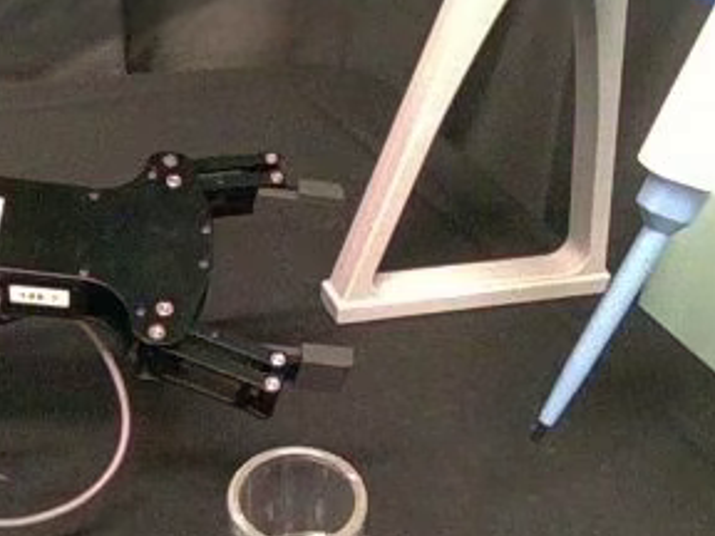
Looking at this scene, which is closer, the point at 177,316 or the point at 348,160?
the point at 177,316

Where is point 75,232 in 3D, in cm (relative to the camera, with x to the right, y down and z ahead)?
(-9.9, -1.3, 33.6)

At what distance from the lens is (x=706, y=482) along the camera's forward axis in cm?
45.7

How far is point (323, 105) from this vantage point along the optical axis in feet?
2.49

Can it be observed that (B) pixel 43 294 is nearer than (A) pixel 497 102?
Yes

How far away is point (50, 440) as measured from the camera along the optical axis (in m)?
0.41

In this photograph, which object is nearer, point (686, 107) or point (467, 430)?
point (686, 107)

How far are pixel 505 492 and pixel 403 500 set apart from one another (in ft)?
0.15

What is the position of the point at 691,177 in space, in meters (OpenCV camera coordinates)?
(0.099, -0.027, 0.312)

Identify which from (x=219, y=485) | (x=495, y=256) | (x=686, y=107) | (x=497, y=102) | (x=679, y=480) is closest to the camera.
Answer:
(x=686, y=107)

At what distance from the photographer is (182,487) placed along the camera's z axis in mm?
397

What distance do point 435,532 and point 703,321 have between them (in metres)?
0.61

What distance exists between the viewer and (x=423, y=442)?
452 millimetres

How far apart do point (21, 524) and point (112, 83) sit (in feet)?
1.53

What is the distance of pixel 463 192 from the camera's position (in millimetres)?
658

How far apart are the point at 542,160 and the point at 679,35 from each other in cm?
15.4

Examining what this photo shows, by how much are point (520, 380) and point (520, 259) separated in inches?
4.02

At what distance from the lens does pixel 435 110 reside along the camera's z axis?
47.6 cm

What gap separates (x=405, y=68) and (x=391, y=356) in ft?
1.37

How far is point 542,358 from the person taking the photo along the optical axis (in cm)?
52.1

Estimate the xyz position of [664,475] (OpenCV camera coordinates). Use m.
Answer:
(0.135, 0.093, 0.457)

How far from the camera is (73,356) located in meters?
0.46

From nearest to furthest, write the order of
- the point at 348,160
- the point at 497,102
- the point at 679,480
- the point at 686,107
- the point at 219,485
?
1. the point at 686,107
2. the point at 219,485
3. the point at 679,480
4. the point at 348,160
5. the point at 497,102
